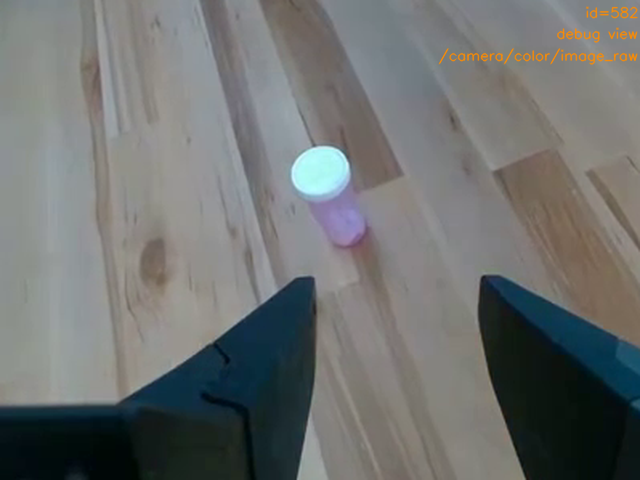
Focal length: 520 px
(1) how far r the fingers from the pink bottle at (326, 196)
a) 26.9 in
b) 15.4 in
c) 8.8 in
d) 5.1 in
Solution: d
